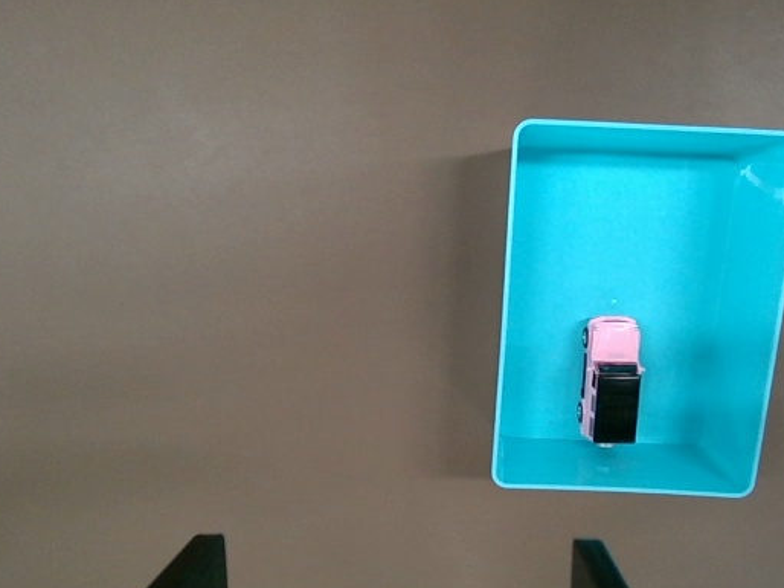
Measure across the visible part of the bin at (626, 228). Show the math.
True size: about 25.5 cm
Opposite edges: (502, 300), (781, 318)
Size in pixels = sqrt((781 - 502)^2 + (318 - 300)^2) = 280 px
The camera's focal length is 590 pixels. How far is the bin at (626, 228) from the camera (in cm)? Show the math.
Distance from the camera = focal length * true size / size in pixels = 590 * 25.5 / 280 = 53.7 cm
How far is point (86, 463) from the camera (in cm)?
65.2
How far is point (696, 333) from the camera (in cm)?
61.6
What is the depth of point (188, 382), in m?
0.631
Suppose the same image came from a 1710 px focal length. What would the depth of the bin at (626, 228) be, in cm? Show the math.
Distance from the camera = focal length * true size / size in pixels = 1710 * 25.5 / 280 = 155.7 cm
